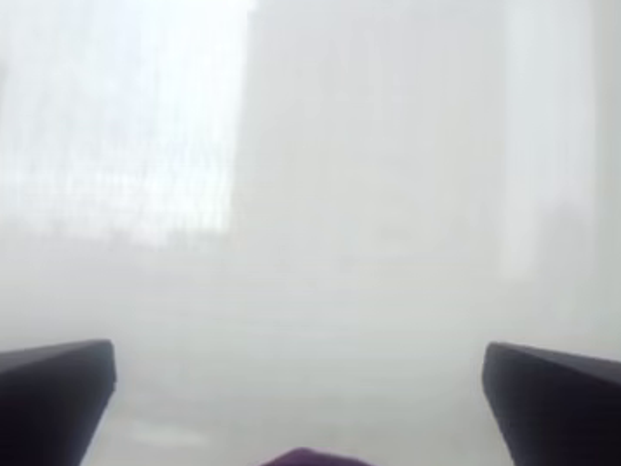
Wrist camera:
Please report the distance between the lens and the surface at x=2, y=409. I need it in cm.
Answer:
around 6.8 centimeters
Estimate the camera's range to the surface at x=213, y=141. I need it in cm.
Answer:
around 69.9 centimeters
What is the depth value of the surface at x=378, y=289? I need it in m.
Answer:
around 0.704 meters
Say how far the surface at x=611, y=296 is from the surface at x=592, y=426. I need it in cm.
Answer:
around 75.7 centimeters
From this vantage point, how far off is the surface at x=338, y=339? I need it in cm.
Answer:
around 69.6 centimeters
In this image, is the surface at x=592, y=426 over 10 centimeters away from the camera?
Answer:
no
